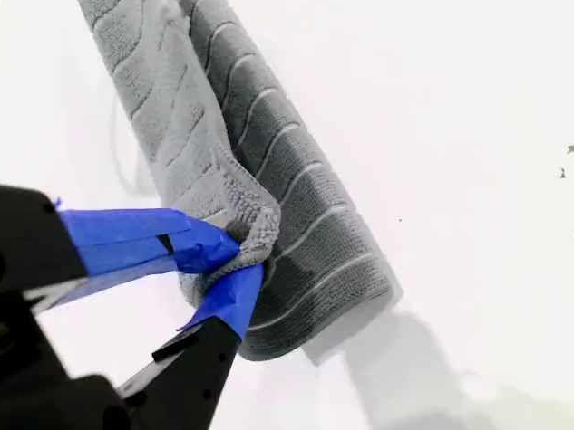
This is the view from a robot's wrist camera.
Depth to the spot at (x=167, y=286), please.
Maybe 28.3 cm.
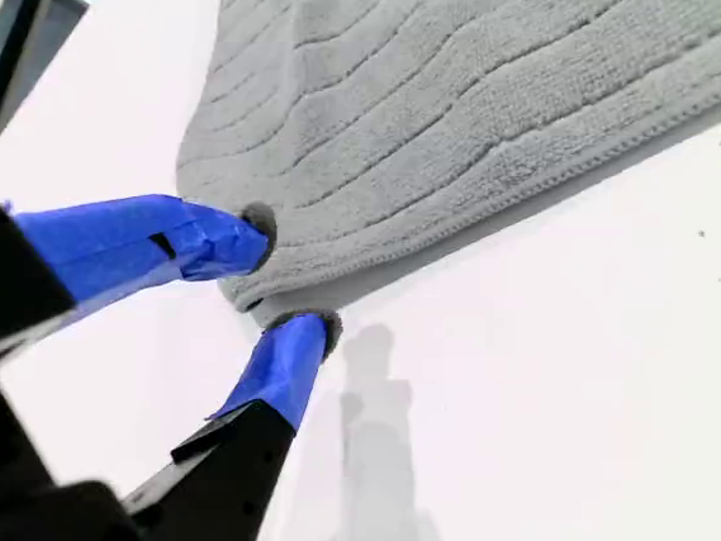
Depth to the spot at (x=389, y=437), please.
Maybe 15.4 cm.
